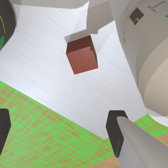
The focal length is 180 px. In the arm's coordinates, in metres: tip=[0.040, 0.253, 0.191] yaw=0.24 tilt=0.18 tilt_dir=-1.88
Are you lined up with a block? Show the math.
Block: pixel (82, 55)
Spot straight below the gripper: (68, 48)
Error right in the image ≈ 0.015 m
Error up in the image ≈ 0.007 m (measured in the arm's xy plane; from this camera angle, the point appears below the landing spot)
Image right, in the arm's axes = (cos(yaw), sin(yaw)) = (cos(0.24), sin(0.24)) = (0.971, 0.238)
Image up, in the arm's axes = (-sin(yaw), cos(yaw)) = (-0.238, 0.971)
Move = error right · image right + error up · image up = 0.015 · (0.971, 0.238) + 0.007 · (-0.238, 0.971) = (0.013, 0.010) m
New position = tip + move = (0.040, 0.253) + (0.013, 0.010) = (0.053, 0.263) m
Distance to move = √(0.013² + 0.010²) = 0.016 m
Lined up (within 0.02 m)? 0.016 < 0.02, so yes
